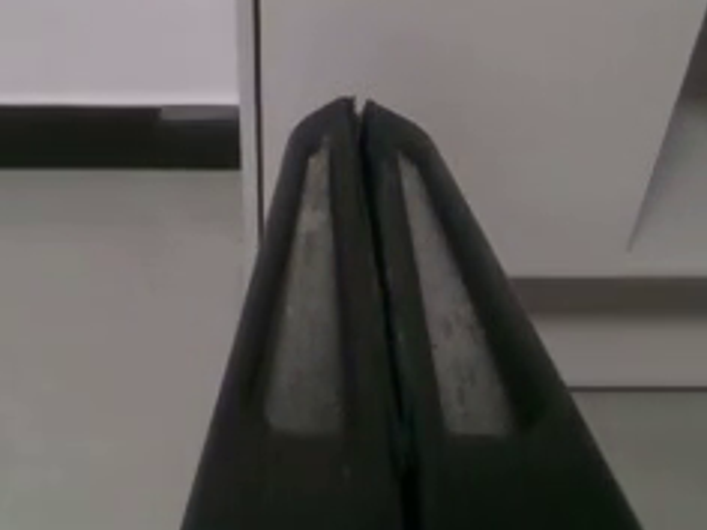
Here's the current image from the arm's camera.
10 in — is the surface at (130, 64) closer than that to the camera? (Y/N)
N

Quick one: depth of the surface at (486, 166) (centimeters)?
56.8 cm

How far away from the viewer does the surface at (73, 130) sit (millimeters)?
840 mm

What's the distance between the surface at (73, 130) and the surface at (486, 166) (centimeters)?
42.7 cm

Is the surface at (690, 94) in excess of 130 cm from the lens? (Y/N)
N

